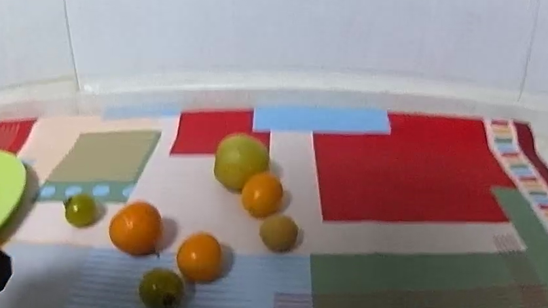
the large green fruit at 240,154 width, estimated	0.049 m
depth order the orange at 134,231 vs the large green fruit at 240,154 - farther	The large green fruit
